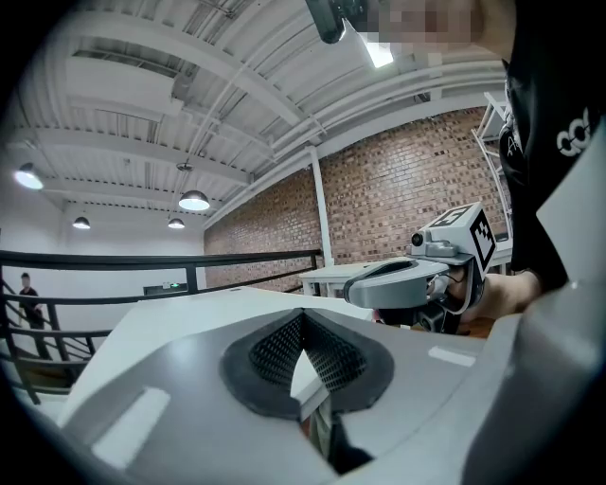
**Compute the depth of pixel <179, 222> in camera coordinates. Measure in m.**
3.340

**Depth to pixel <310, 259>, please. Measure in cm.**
226.2

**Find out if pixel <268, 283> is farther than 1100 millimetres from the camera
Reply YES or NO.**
YES

